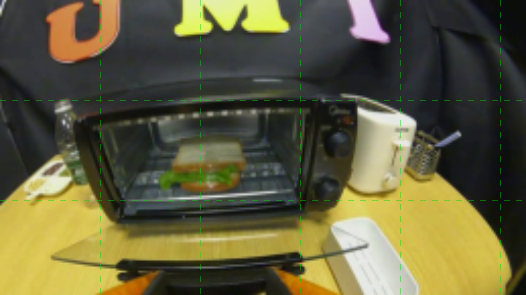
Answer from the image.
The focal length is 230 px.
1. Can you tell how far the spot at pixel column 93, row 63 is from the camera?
52.3 centimeters
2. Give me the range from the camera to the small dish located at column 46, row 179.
34.9 centimeters
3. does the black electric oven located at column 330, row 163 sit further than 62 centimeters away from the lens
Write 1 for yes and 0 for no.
0
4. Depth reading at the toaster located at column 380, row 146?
34.3 centimeters
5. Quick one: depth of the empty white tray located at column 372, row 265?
22.8 centimeters
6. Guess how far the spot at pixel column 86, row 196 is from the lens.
30.3 centimeters
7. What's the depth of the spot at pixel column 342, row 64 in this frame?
69.3 centimeters
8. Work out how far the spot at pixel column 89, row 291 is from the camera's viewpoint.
15.7 centimeters
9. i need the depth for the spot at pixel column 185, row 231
28.9 centimeters
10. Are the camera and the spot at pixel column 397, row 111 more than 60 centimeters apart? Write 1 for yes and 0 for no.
0
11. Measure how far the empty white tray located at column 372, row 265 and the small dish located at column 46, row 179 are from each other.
68.8 centimeters
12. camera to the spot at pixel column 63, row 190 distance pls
34.5 centimeters
